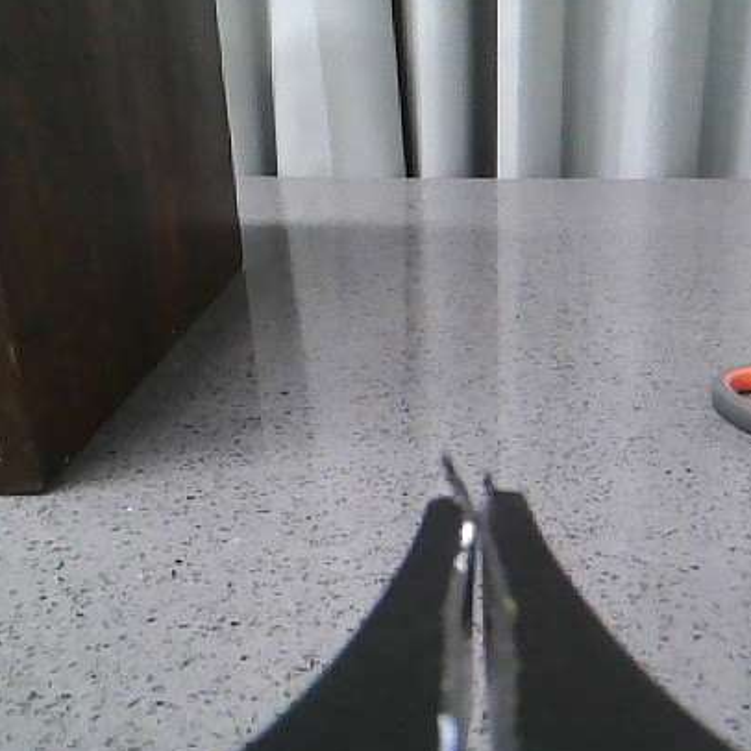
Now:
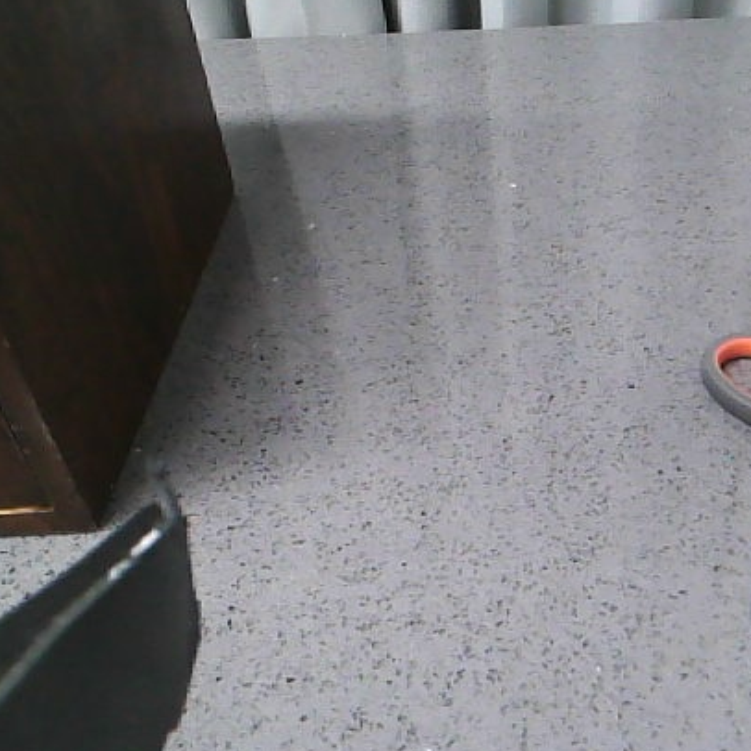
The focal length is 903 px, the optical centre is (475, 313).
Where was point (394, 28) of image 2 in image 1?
[414, 176]
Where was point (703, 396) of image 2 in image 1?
[714, 418]
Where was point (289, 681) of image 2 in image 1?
[233, 624]
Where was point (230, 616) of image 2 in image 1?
[175, 568]
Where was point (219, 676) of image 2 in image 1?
[152, 617]
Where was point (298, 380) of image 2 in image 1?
[284, 391]
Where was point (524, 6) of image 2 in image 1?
[537, 165]
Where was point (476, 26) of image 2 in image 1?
[491, 176]
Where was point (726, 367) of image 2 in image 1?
[738, 393]
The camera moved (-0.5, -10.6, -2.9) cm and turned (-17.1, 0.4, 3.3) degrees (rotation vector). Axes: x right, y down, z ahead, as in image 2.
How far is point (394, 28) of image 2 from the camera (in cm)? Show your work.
Same point in image 1: (414, 176)
Lens distortion: small
With the camera's turn undone = (414, 176) rotated by (17.1, -0.4, -3.3) degrees = (385, -118)
Parallax in y = -118 − 28 = -146 px
Pixels from centre = -118 − 313 = -431 px
Depth = (focal length × move down − pixels from centre × move ahead) / parallax = (903 × (-10.6) − (-431) × (-2.9)) / (-146) = (-9571.8 − 1249.9) / (-146) = -10821.7 / (-146) = 74.1 cm
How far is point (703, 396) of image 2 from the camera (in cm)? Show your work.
Same point in image 1: (714, 418)
Lens distortion: small
With the camera's turn undone = (714, 418) rotated by (17.1, -0.4, -3.3) degrees = (708, 132)
Parallax in y = 132 − 396 = -264 px
Pixels from centre = 132 − 313 = -181 px
Depth = (focal length × move down − pixels from centre × move ahead) / parallax = (903 × (-10.6) − (-181) × (-2.9)) / (-264) = (-9571.8 − 524.9) / (-264) = -10096.7 / (-264) = 38.2 cm
